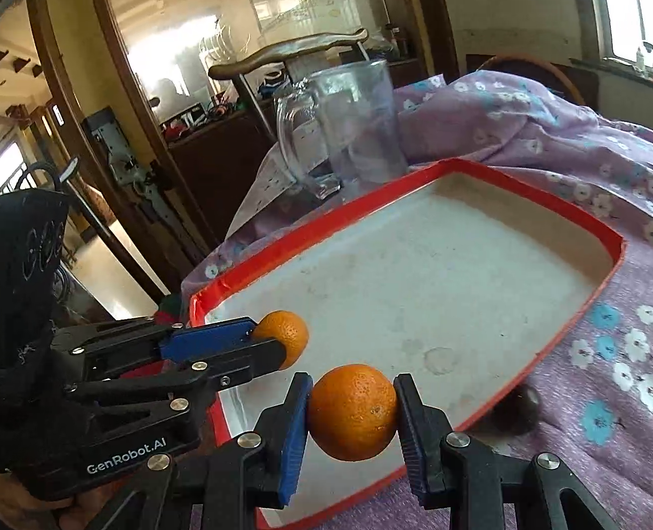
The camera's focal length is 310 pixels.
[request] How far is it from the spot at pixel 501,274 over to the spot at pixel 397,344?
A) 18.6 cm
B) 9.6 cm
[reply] B) 9.6 cm
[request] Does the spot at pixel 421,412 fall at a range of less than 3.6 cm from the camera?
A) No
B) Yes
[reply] A) No
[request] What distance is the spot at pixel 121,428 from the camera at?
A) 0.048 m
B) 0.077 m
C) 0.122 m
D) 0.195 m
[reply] B) 0.077 m
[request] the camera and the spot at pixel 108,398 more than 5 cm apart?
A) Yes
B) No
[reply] A) Yes
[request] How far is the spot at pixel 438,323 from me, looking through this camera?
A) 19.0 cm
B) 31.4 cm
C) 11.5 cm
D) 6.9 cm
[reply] A) 19.0 cm
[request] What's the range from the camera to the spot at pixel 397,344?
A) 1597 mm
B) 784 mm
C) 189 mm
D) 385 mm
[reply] C) 189 mm
